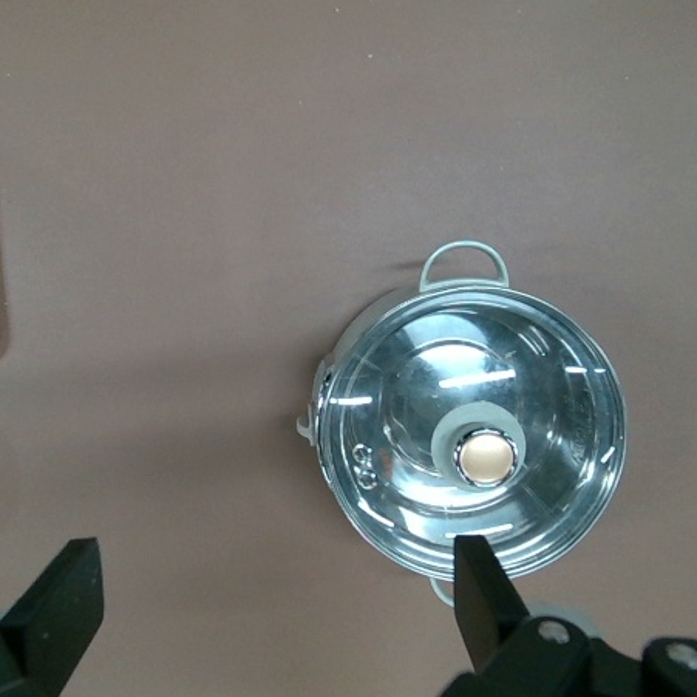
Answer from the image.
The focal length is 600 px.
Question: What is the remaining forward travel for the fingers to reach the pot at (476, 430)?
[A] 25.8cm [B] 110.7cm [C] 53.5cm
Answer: [A] 25.8cm

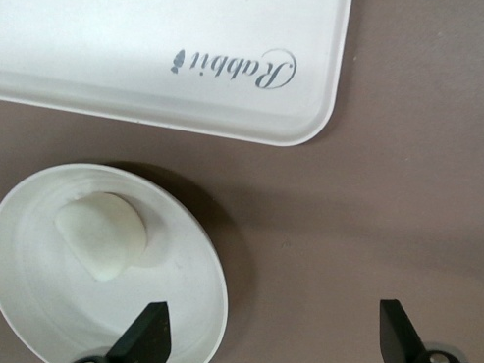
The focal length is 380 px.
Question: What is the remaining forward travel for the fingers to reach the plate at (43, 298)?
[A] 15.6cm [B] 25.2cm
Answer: [A] 15.6cm

